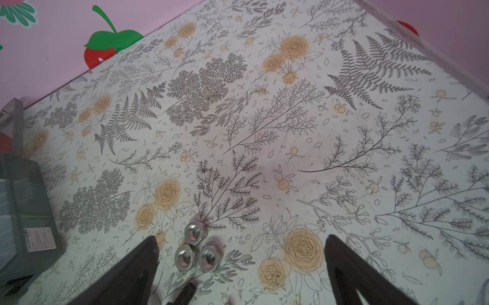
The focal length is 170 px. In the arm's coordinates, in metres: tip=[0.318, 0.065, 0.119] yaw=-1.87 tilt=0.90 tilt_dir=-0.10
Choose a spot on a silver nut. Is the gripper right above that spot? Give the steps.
Silver nut: at (196, 229)
Where the gripper would land: (265, 238)
Offset right in the image ≈ -0.084 m
Offset up in the image ≈ 0.008 m
Image right, in the arm's axes = (cos(yaw), sin(yaw)) = (cos(-1.87), sin(-1.87)) = (-0.295, -0.956)
Image up, in the arm's axes = (-sin(yaw), cos(yaw)) = (0.956, -0.295)
Move = offset right × image right + offset up × image up = -0.084 × (-0.295, -0.956) + 0.008 × (0.956, -0.295) = (0.032, 0.078) m
Goal = tip + move = (0.318, 0.065) + (0.032, 0.078) = (0.350, 0.143) m
Length of the move = √(0.032² + 0.078²) = 0.084 m
Lined up (within 0.02 m)? 0.084 ≥ 0.02, so no
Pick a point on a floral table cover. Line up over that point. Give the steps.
Floral table cover: at (272, 122)
Where the gripper would land: (265, 238)
Offset right in the image ≈ 0.018 m
Offset up in the image ≈ 0.136 m
Image right, in the arm's axes = (cos(yaw), sin(yaw)) = (cos(-1.87), sin(-1.87)) = (-0.295, -0.956)
Image up, in the arm's axes = (-sin(yaw), cos(yaw)) = (0.956, -0.295)
Move = offset right × image right + offset up × image up = 0.018 × (-0.295, -0.956) + 0.136 × (0.956, -0.295) = (0.125, -0.057) m
Goal = tip + move = (0.318, 0.065) + (0.125, -0.057) = (0.443, 0.008) m
Length of the move = √(0.125² + (-0.057)²) = 0.137 m
Lined up before the move (within 0.02 m)? 0.137 ≥ 0.02, so no
